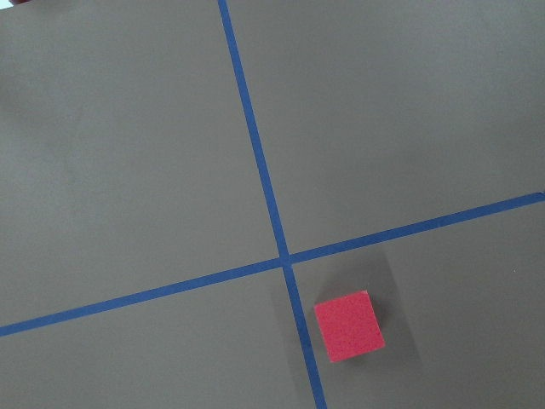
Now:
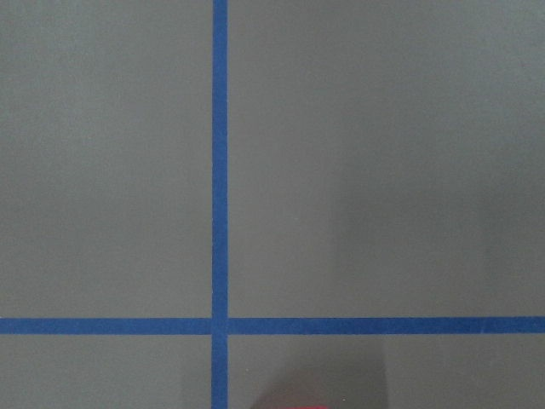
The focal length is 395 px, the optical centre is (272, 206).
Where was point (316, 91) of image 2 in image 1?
[308, 113]
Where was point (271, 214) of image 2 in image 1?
[299, 189]
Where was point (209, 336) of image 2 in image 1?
[281, 268]
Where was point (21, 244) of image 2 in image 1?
[156, 242]
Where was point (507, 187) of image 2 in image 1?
[433, 140]
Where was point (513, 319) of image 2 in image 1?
[455, 214]
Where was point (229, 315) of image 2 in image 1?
[289, 253]
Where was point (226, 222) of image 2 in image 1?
[274, 201]
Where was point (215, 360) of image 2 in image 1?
[287, 281]
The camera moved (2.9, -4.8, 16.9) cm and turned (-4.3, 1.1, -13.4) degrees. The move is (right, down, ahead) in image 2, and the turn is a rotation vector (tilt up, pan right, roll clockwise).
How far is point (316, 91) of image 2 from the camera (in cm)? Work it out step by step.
Same point in image 1: (308, 113)
Lens distortion: small
Without the rotation = (308, 113) rotated by (4.3, -1.1, 13.4) degrees = (325, 92)
Shift in x = 325 - 316 = 9 px, too small to triangulate
Estimated depth ~ 26.4 cm
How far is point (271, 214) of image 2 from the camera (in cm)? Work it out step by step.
Same point in image 1: (299, 189)
Lens distortion: small
Without the rotation = (299, 189) rotated by (4.3, -1.1, 13.4) degrees = (298, 165)
Shift in y = 165 - 214 = -49 px
Pixels from centre = 165 - 206 = -41 px
Depth = (focal length * move down - pixels from centre * move ahead) / shift = (395 * (-4.8) - (-41) * 16.9) / (-49) = (-1896 - (-692.9)) / (-49) = -1203.1 / (-49) = 24.6 cm
